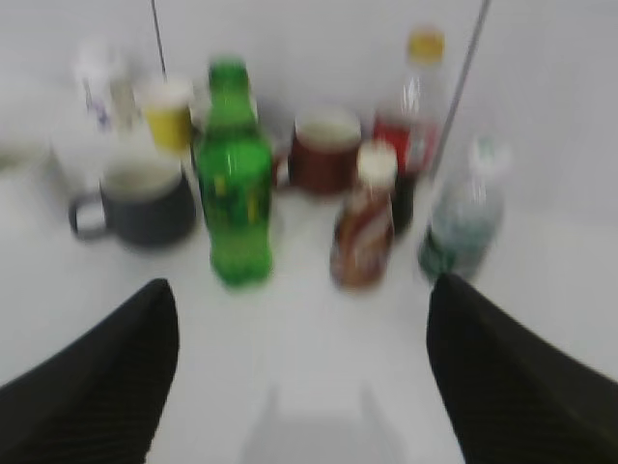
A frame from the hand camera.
How far into the scene is the surface at <504, 303>, counting from the camera?
34.8 centimeters

How far into the scene is the surface at <348, 185>, counting from the camera?
42.6 centimeters

How far into the scene is the surface at <483, 86>, counting from the camera?
42.0 centimeters

